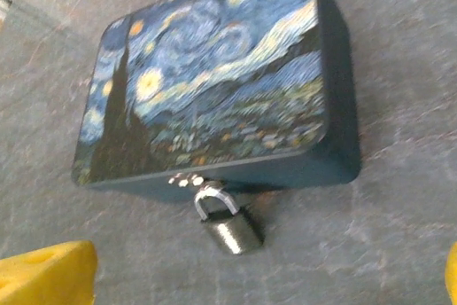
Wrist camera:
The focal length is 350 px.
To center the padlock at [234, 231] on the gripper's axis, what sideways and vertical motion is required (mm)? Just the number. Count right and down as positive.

-23, 77

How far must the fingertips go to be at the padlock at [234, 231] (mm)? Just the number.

123

